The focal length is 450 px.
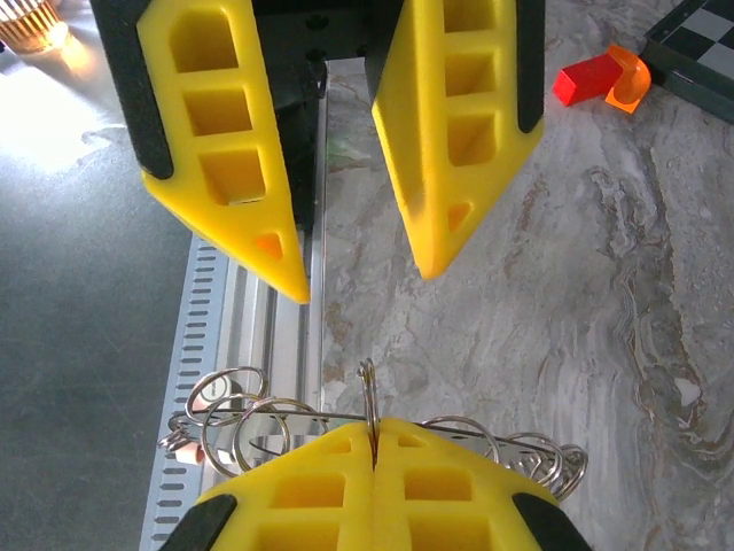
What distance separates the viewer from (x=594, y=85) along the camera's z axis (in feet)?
1.553

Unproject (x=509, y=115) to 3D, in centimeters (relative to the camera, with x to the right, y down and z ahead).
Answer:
(2.9, -3.3, 9.1)

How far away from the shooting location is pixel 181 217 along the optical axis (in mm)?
85

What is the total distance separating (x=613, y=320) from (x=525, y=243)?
0.325 feet

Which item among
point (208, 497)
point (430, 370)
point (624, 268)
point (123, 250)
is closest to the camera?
point (208, 497)

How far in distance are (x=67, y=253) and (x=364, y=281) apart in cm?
29.4

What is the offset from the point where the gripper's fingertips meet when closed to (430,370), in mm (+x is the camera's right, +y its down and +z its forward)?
(50, 42, 274)

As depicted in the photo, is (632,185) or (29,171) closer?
(632,185)

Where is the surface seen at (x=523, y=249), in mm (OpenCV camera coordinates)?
(143, -24, 412)

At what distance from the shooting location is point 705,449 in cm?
33.1

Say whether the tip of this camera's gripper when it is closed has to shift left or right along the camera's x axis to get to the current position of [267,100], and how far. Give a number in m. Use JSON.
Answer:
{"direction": "left", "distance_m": 0.020}

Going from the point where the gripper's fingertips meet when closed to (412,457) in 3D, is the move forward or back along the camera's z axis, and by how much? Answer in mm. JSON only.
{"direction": "back", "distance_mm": 19}

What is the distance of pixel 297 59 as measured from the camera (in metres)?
0.134

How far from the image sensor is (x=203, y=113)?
0.085 metres

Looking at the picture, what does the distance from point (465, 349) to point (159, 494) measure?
0.862 feet

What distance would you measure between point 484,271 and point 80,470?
369mm

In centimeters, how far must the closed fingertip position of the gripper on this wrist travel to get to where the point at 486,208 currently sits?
5.5

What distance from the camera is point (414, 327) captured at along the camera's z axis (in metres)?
0.385

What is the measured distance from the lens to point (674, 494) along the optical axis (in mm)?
319

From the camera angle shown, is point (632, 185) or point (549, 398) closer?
point (549, 398)

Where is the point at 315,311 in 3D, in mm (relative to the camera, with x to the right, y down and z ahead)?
(-46, 31, 396)

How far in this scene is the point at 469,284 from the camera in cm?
40.0

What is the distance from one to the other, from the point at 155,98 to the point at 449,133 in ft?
0.187

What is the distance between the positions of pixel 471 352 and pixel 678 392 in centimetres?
16.3

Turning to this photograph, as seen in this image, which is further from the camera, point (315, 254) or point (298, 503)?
point (315, 254)

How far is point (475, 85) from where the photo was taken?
0.312ft

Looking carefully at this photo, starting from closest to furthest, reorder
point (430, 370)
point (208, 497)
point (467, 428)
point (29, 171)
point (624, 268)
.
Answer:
point (208, 497)
point (467, 428)
point (430, 370)
point (624, 268)
point (29, 171)
